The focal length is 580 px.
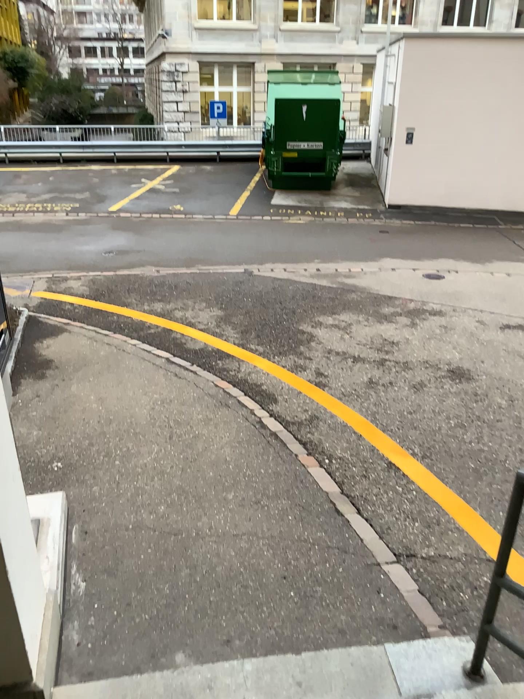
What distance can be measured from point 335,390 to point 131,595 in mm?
2483

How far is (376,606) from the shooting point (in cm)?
268

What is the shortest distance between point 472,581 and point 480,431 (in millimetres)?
1539

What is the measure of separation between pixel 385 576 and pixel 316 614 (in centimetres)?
43

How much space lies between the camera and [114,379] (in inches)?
189

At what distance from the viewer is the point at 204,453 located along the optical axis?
3.85 metres

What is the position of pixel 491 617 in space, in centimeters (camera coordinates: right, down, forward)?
(84, 101, 213)

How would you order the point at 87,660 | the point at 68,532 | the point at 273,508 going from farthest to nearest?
the point at 273,508 > the point at 68,532 > the point at 87,660

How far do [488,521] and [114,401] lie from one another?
2.73m

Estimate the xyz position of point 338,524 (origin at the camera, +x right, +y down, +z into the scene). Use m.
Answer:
(0.43, 1.01, 3.22)

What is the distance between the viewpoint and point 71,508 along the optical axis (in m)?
3.24

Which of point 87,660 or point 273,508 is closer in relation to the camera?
point 87,660

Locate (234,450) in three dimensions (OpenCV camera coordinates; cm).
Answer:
(-18, 73, 389)

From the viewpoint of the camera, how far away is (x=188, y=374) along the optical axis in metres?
4.92

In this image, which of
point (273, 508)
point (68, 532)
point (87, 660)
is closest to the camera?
point (87, 660)

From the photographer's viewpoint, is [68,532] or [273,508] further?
[273,508]

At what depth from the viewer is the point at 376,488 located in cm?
356

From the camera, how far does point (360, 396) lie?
467cm

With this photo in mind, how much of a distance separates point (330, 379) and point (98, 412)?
6.24 ft

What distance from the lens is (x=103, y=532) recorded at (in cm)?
311

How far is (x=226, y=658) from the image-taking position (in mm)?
2428

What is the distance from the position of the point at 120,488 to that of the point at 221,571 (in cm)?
90
